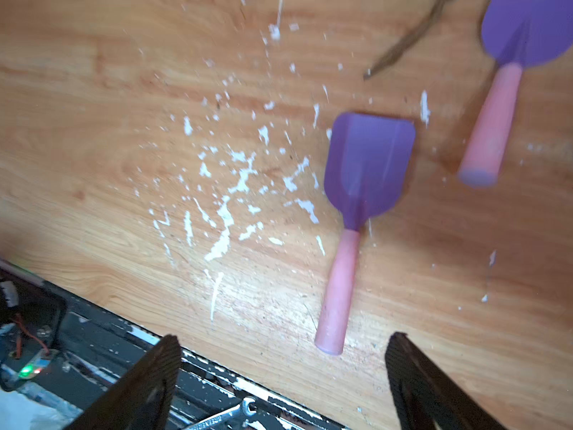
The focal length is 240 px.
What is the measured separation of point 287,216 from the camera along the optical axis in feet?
0.837

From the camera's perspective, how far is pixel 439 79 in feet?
0.750

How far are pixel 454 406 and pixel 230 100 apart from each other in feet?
0.953

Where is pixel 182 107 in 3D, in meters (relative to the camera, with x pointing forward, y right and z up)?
(0.288, -0.125, 0.121)

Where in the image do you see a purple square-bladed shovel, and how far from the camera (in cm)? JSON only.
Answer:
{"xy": [368, 167], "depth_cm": 23.2}

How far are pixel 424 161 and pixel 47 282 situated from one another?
19.10 inches

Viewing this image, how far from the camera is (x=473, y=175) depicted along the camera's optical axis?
0.623ft

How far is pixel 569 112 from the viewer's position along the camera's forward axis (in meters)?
0.206

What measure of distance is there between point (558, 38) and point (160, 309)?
460mm

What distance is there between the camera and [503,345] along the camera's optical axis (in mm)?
211

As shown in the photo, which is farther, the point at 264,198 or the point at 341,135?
the point at 264,198

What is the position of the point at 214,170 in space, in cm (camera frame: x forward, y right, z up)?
(27.5, -8.3, 4.9)

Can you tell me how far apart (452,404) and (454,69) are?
0.264 meters

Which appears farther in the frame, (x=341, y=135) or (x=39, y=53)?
(x=39, y=53)

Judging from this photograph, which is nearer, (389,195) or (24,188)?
(389,195)

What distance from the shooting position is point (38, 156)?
13.24 inches

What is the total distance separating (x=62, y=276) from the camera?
1.043 ft

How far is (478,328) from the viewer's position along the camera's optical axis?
0.215m
